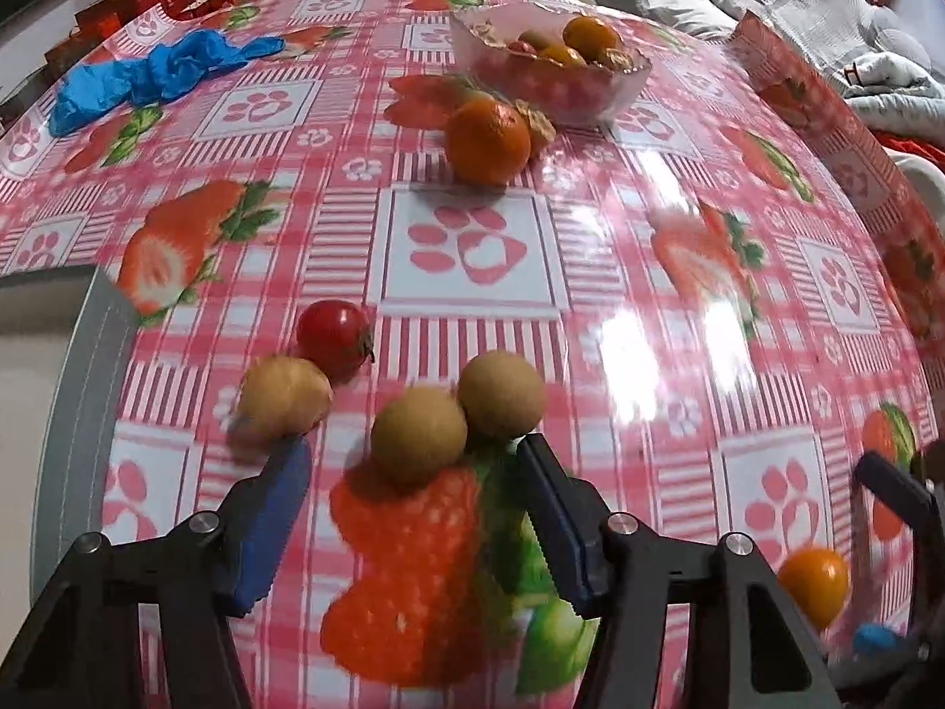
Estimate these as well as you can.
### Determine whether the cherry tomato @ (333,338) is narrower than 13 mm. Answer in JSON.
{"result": false}

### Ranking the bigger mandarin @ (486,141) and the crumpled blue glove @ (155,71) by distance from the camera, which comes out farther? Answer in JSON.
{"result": "crumpled blue glove"}

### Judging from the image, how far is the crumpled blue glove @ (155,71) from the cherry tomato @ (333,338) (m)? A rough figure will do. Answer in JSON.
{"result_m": 0.32}

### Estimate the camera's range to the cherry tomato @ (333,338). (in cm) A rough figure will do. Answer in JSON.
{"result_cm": 13}

